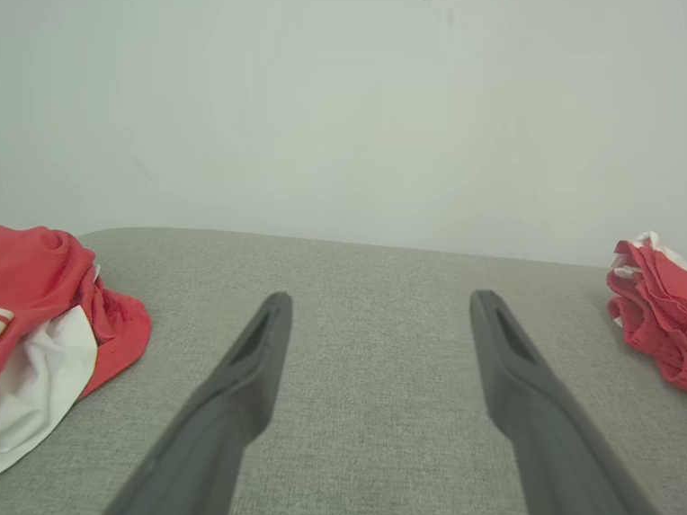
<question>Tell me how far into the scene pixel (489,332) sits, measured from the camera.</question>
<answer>That's 9.2 cm.</answer>
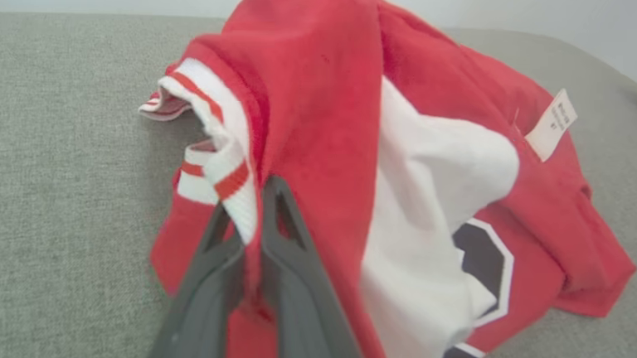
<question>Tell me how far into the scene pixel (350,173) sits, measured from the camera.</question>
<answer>That's 11.8 cm.</answer>
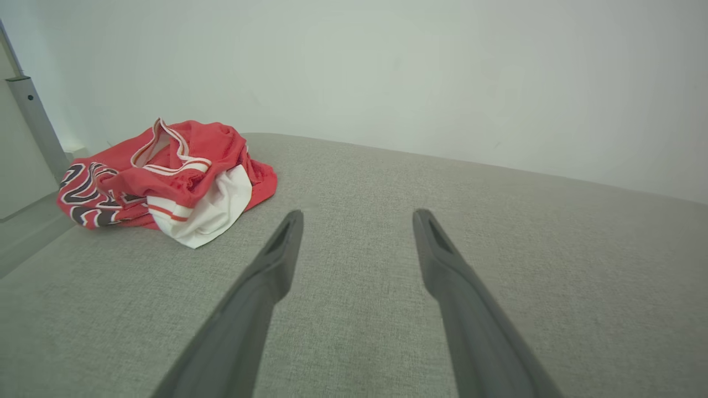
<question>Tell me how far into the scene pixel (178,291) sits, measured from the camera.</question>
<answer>That's 20.5 cm.</answer>
